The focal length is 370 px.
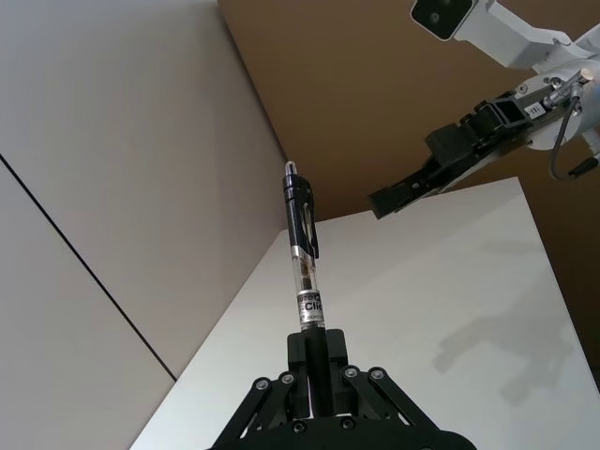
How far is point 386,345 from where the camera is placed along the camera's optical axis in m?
0.445

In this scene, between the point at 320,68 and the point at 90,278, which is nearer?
the point at 90,278

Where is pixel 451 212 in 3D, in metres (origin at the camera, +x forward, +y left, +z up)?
(0.662, -0.274, 0.026)

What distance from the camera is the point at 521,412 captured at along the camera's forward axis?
32.1 cm

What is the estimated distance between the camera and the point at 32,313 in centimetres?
41.0

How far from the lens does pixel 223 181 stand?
2.393 feet

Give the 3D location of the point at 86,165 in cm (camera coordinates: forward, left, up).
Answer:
(49.4, 28.6, 8.3)

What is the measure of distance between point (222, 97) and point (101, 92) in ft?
0.928

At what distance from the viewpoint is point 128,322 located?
0.504 meters

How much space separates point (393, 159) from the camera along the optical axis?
0.799m

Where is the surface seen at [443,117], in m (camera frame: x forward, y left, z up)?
(0.716, -0.282, 0.213)

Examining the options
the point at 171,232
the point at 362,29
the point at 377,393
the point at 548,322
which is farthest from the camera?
the point at 362,29

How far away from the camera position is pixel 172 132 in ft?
2.091

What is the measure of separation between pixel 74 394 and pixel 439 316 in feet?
1.468

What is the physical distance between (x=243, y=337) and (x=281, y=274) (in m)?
0.146

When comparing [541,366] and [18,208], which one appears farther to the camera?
[18,208]

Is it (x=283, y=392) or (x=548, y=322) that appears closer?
(x=283, y=392)

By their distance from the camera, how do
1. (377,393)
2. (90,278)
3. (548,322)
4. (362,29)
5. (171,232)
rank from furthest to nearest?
(362,29) > (171,232) > (90,278) > (548,322) > (377,393)

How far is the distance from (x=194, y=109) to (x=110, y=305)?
1.276 feet

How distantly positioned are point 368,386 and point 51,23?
0.590 meters

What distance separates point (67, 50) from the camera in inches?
19.58

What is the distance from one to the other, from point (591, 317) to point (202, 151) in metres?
0.915

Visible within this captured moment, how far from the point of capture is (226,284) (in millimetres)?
680
